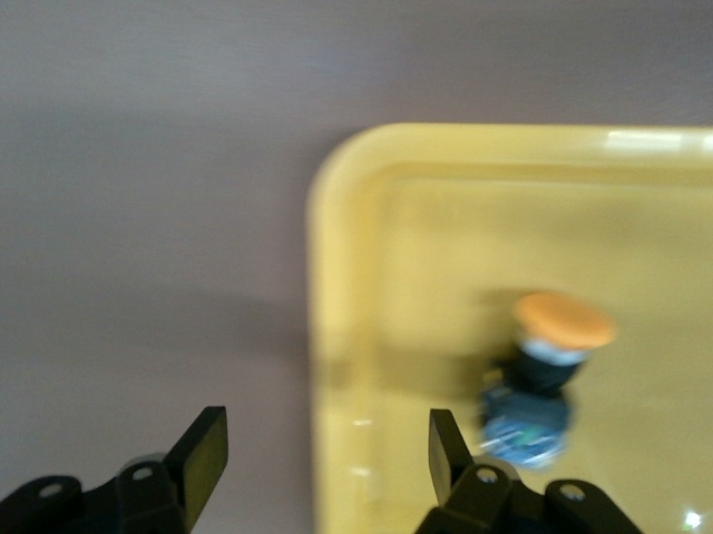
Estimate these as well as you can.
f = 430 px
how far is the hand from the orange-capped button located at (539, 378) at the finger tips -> Approximately 95 mm.
